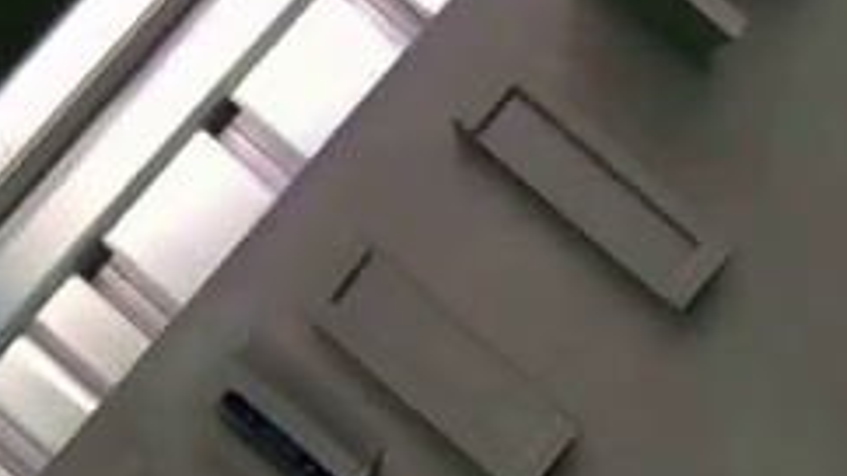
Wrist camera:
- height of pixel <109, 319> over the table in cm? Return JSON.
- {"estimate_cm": 0.0}
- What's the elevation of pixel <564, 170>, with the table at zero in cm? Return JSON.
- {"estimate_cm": 1.5}
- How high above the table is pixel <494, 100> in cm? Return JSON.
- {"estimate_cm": 1.8}
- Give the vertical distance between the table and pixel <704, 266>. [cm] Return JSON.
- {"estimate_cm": 1.7}
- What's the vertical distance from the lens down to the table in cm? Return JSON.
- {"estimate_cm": 28.8}
